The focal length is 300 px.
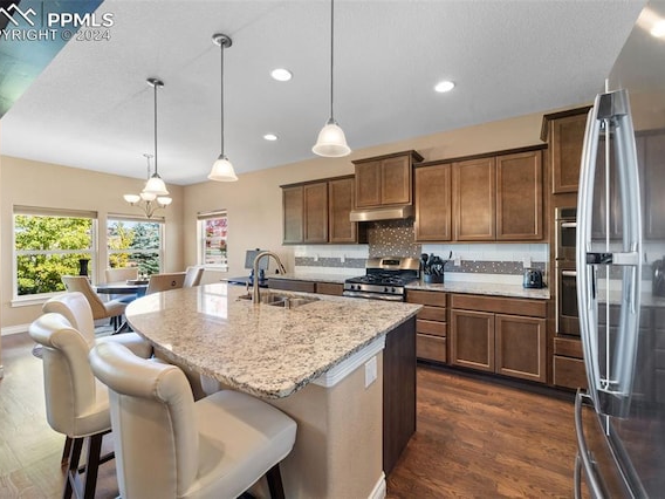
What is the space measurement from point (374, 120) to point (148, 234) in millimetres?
5352

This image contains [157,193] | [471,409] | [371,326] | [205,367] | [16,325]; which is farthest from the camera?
[16,325]

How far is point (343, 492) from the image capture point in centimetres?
123

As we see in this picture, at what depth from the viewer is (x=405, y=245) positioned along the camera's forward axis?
4.00 metres

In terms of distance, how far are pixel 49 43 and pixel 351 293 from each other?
326 cm

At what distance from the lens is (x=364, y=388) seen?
4.53ft

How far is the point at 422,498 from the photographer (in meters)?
1.56

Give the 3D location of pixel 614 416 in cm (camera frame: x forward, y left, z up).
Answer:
(81, -78, -46)

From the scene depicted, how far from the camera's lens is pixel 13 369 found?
3340 millimetres

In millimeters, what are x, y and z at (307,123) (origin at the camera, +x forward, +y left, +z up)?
(3495, 286, 1459)

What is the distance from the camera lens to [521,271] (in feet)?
10.6

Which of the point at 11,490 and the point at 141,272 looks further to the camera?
the point at 141,272

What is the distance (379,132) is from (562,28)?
6.84 feet

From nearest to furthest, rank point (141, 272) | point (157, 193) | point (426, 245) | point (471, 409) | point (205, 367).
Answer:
point (205, 367) < point (471, 409) < point (157, 193) < point (426, 245) < point (141, 272)

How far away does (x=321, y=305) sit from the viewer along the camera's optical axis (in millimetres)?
1987

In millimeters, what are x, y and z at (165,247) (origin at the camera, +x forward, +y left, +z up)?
(6569, 3566, 38)

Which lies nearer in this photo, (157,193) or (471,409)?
(471,409)

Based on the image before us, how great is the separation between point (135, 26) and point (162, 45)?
19cm

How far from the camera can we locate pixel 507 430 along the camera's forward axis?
6.93ft

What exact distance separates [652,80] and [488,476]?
6.53 ft

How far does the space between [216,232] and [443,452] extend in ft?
19.1

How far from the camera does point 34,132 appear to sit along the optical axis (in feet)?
12.4

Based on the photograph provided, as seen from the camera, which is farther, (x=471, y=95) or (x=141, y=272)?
(x=141, y=272)
